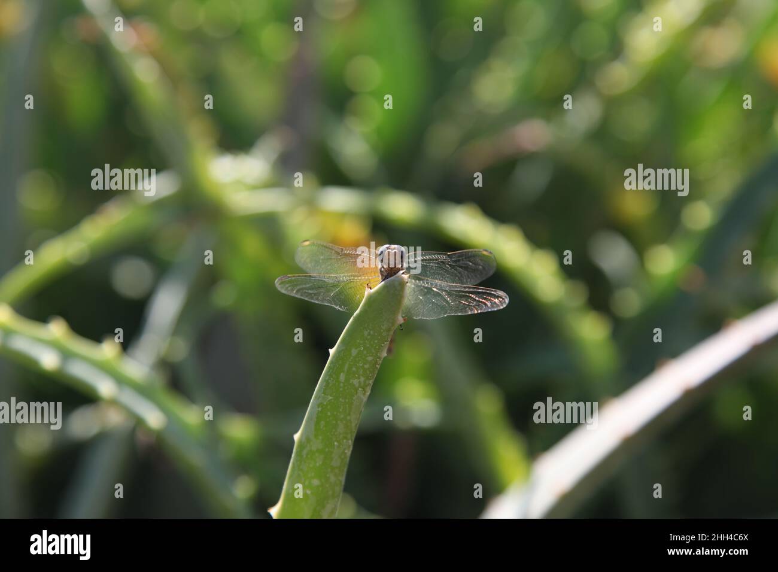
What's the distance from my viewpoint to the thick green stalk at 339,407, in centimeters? around 33.9 centimeters
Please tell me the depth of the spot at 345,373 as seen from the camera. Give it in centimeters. around 33.5 centimeters
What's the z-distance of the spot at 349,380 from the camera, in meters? around 0.335 meters
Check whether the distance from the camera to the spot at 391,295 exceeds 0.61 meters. no
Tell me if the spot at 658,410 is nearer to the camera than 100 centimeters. yes
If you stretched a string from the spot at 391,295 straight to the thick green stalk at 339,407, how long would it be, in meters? around 0.035 meters
